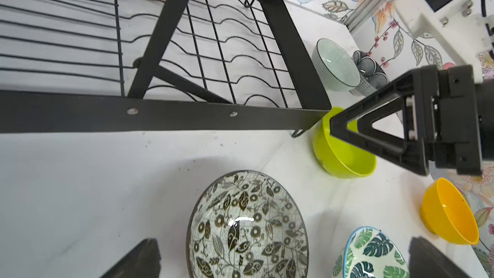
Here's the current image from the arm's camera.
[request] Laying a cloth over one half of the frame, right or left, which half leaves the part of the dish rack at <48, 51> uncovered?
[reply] right
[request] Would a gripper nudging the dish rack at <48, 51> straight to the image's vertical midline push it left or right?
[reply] right
